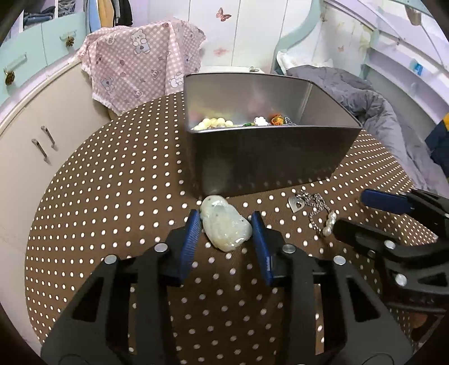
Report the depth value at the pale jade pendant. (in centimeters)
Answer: Around 11.0 centimeters.
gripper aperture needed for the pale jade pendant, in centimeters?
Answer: Around 2.8 centimeters.
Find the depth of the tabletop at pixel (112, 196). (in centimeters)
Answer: Around 13.0 centimeters.
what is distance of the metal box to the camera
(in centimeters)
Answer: Around 11.3 centimeters.
